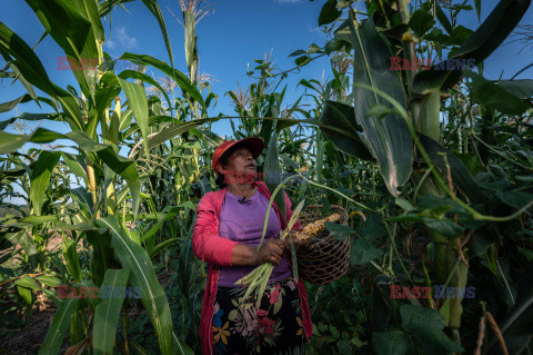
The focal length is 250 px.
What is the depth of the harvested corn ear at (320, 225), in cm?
91.6
